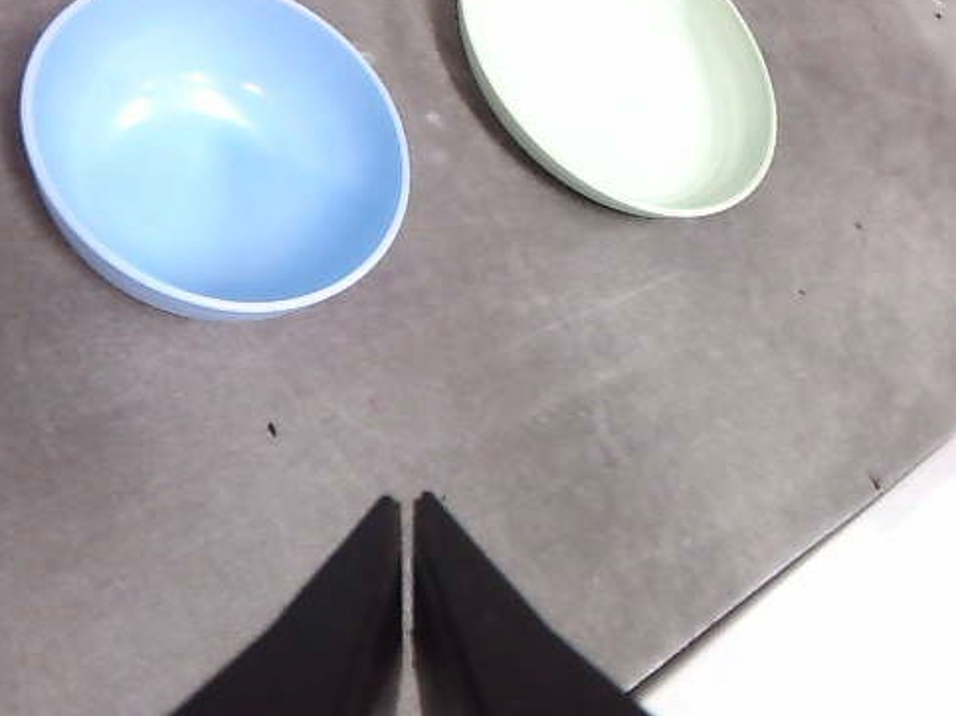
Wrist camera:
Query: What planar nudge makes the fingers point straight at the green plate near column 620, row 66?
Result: right 11.7 cm / up 2.1 cm
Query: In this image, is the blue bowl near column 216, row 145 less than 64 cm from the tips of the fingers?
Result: yes
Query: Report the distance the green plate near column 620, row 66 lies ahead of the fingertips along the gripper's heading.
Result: 41.2 cm
